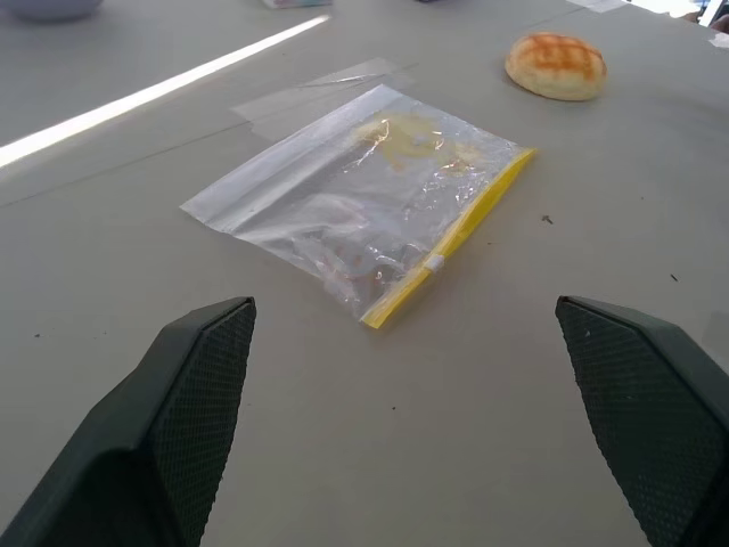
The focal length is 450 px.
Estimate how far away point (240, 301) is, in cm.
9.7
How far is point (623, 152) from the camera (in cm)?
36.5
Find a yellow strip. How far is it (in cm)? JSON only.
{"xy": [472, 217], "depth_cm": 28.1}
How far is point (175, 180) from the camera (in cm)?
28.8
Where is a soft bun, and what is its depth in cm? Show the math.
Pixel: (558, 67)
Edges: (508, 57), (606, 76)
Apparent size = √((606 - 508)² + (76 - 57)²) = 100 px
Real size ≈ 9.3 cm
Depth = focal length × real size / apparent size = 450 × 9.3 / 100 = 41.9 cm
